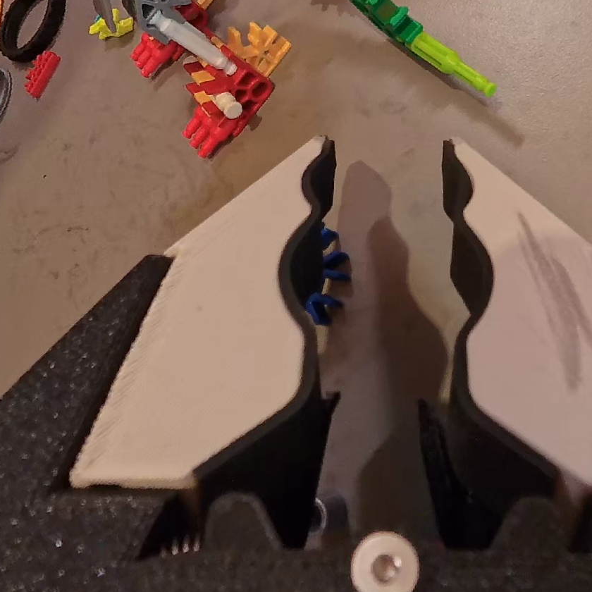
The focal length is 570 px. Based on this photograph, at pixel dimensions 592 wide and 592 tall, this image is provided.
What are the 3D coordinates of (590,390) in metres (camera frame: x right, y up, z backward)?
(0.038, -0.012, -0.070)

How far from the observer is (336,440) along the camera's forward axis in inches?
6.40

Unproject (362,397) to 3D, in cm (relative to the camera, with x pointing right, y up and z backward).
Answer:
(2.0, -2.6, -15.9)

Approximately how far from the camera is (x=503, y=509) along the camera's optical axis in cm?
7.7

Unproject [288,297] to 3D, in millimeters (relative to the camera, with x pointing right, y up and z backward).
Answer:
(0, 1, -90)

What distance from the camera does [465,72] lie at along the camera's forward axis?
0.439 ft

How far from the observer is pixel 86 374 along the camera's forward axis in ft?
0.270

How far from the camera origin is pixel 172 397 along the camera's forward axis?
78 millimetres

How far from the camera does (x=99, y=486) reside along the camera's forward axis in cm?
7.0

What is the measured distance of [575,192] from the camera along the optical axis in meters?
0.128

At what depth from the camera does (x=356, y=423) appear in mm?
159

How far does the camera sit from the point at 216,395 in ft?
0.253

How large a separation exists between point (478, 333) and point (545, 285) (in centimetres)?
1.5
